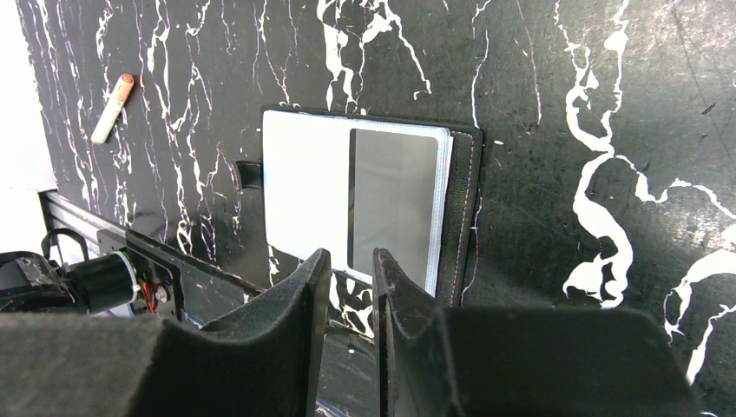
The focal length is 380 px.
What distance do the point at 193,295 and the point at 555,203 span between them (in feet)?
1.189

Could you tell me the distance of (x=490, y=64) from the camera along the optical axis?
0.558 feet

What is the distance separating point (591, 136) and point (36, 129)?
2.473 ft

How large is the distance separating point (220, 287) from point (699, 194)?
0.353 meters

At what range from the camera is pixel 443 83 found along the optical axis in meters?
0.185

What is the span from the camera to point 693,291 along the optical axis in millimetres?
144

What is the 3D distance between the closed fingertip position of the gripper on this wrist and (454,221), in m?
0.068

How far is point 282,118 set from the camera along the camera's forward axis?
240 mm

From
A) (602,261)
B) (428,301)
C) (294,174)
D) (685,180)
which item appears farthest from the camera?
(294,174)

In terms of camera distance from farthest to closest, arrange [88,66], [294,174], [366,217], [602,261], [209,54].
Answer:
[88,66] > [209,54] > [294,174] > [366,217] > [602,261]

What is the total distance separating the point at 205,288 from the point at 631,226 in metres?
0.359

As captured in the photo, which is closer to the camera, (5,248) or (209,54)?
(209,54)

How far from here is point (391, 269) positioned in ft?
0.396

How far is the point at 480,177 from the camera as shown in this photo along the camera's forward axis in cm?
18.4

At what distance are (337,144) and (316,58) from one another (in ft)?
0.187

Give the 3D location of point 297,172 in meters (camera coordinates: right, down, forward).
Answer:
(-0.046, -0.026, 0.241)

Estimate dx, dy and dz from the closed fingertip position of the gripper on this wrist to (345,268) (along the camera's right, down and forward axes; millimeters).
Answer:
(-7, 17, 87)

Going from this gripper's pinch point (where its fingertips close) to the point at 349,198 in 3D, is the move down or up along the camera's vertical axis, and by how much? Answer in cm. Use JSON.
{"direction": "up", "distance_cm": 2.6}

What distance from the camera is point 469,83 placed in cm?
17.8

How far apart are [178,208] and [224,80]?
0.149 m

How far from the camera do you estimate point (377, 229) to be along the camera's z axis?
8.41 inches

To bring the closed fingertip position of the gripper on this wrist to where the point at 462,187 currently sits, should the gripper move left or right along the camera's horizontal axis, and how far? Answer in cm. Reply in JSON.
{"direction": "right", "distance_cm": 5.4}

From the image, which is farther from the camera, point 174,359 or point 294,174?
point 294,174

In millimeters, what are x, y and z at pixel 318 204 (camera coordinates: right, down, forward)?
(-32, -5, 237)

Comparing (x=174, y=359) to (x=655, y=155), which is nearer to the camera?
(x=174, y=359)

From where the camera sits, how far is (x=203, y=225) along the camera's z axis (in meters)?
0.347

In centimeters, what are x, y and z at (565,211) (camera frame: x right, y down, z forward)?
(8.7, 0.0, 16.5)
